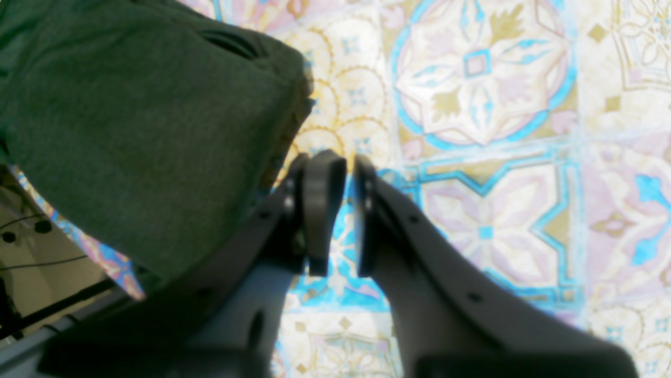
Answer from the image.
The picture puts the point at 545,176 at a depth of 0.14 metres.
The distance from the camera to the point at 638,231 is 0.14 metres.
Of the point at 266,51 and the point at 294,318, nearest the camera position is the point at 266,51.
